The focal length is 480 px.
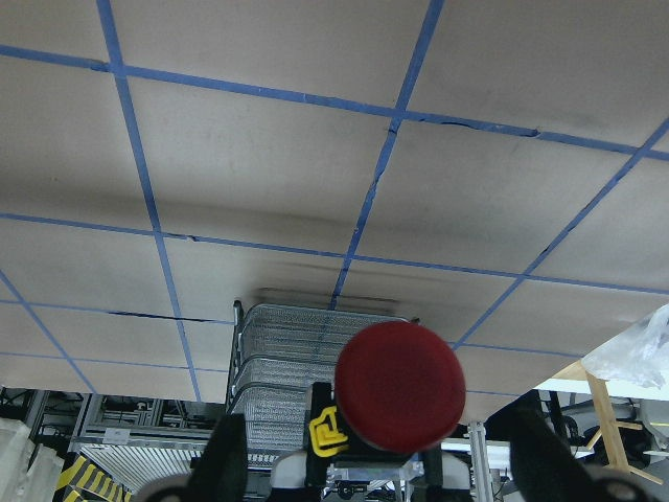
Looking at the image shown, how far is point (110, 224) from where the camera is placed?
589 mm

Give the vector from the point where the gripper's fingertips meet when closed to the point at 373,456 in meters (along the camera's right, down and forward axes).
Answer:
(0.001, 0.015, 0.013)

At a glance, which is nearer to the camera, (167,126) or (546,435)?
(546,435)

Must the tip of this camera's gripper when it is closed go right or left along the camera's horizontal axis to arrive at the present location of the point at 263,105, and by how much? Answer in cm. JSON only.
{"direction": "left", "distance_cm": 7.8}

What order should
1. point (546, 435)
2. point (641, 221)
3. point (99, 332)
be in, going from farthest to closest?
point (99, 332) > point (641, 221) > point (546, 435)

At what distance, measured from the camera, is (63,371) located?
1.042 metres

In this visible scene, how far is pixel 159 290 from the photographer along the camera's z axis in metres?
0.722

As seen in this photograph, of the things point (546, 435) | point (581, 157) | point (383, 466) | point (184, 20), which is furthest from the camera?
point (581, 157)

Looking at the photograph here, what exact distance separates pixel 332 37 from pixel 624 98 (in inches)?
9.94

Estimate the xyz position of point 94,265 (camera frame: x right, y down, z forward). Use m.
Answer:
(-0.336, 0.017, 0.670)

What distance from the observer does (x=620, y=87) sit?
1.318 ft

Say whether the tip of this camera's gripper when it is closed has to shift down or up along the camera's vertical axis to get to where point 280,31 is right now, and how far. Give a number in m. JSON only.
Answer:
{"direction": "up", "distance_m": 0.227}

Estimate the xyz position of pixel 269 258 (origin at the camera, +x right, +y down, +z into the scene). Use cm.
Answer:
(-9.0, 0.8, 64.0)

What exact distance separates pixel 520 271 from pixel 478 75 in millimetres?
327

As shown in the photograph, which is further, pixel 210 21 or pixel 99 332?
pixel 99 332

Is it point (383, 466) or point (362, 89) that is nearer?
point (383, 466)

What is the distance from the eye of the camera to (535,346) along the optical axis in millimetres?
847

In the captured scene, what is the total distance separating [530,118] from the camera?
432mm

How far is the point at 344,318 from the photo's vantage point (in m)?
0.740

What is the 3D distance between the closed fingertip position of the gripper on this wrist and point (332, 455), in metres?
0.025

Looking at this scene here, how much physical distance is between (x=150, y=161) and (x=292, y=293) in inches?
11.71

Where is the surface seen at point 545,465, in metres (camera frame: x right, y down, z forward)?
(0.052, 0.053, 0.121)

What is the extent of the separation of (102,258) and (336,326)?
344mm

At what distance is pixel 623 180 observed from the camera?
0.494 meters

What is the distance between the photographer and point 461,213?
54.8 cm

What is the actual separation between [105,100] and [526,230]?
46.4cm

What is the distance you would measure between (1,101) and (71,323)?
19.59 inches
